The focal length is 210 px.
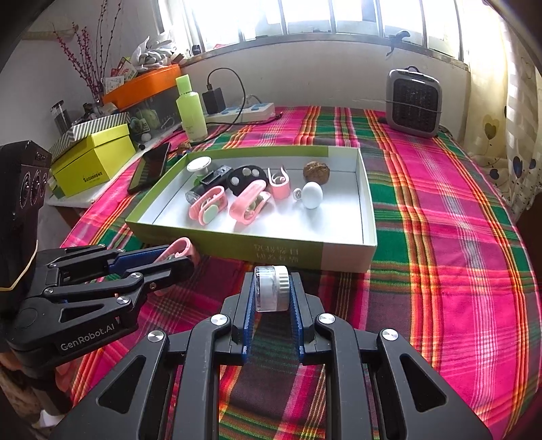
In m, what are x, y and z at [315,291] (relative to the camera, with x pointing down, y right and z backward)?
(0.048, 0.034, -0.149)

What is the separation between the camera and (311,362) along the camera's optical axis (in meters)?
0.066

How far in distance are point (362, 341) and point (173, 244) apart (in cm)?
14.6

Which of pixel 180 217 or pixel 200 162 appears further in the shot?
pixel 200 162

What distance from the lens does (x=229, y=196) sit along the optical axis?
9.58 inches

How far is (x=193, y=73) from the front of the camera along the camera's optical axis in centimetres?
53.6

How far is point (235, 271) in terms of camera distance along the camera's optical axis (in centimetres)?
17.3

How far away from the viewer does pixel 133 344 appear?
13.2 centimetres

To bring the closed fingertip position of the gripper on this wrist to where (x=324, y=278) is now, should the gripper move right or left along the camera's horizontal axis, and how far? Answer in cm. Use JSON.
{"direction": "right", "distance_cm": 4.1}

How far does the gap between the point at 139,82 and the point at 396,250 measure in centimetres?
69.3

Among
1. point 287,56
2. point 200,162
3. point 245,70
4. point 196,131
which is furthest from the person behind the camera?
point 245,70

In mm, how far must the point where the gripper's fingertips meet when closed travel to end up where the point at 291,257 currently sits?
32

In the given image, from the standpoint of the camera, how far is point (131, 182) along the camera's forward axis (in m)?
0.320

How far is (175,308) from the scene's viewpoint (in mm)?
154

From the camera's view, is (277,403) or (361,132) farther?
(361,132)

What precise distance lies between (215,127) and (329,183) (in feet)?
1.171

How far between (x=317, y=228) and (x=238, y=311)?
4.90 inches

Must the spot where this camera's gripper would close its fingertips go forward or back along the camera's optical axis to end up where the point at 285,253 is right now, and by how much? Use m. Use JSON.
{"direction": "forward", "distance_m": 0.023}

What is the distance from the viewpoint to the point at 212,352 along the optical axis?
6.1 cm

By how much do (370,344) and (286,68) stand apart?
66.0cm

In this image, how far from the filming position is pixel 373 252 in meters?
0.129

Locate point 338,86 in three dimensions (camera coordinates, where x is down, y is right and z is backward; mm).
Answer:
(-407, 199, -477)

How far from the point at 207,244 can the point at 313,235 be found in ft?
0.306

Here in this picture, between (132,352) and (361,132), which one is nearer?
(132,352)

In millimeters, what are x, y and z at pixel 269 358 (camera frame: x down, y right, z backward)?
(88, 0, -120)

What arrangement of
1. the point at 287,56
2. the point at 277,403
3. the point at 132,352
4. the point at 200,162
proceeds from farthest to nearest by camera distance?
the point at 287,56 → the point at 200,162 → the point at 277,403 → the point at 132,352

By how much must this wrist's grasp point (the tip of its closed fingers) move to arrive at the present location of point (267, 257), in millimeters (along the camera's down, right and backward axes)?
(-13, -3, -33)
